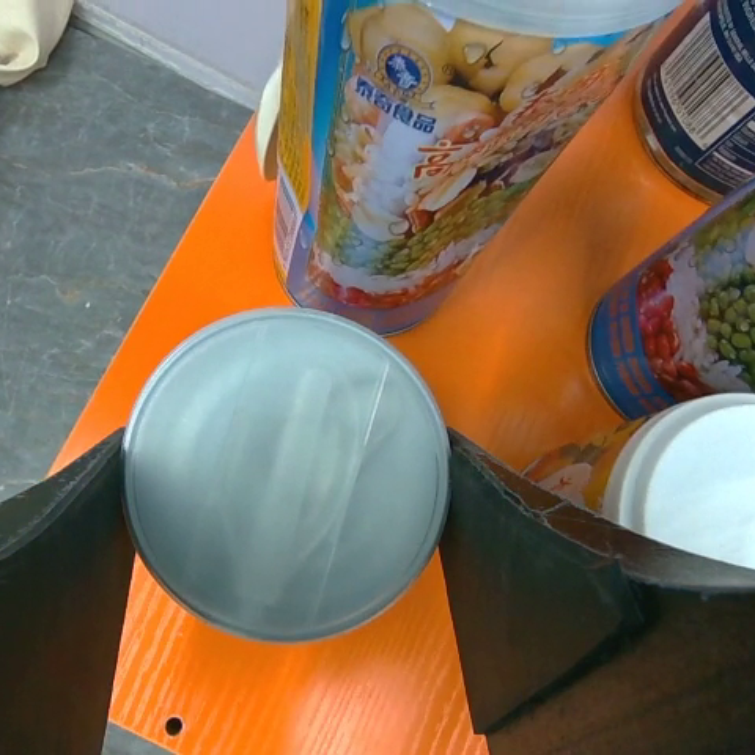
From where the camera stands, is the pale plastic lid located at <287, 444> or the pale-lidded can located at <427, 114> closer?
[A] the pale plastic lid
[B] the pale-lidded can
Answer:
B
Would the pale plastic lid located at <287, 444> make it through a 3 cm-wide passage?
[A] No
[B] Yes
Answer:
A
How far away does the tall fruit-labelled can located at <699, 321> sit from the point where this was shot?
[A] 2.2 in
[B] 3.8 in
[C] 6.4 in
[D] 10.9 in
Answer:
C
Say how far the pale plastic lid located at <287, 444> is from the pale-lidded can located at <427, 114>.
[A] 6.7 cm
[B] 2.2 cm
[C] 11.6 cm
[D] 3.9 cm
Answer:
A
